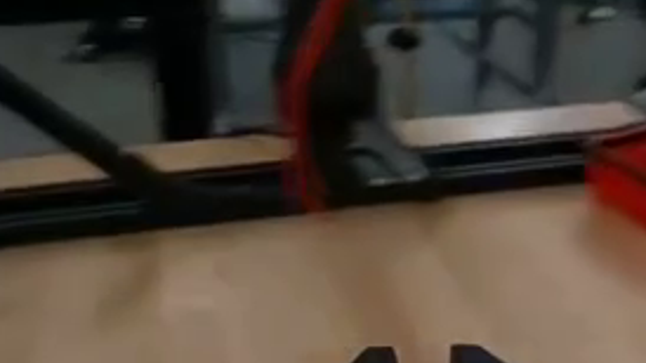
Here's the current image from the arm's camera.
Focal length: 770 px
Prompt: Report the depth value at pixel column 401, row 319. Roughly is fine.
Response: ~54 cm.

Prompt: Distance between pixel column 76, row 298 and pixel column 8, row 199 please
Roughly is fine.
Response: ~16 cm.

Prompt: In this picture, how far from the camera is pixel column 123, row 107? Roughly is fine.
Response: ~306 cm.

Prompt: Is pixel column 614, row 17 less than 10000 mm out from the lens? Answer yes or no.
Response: Yes.

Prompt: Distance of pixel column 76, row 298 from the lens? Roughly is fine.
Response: ~57 cm.

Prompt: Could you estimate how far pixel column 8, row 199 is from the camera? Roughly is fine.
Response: ~68 cm.

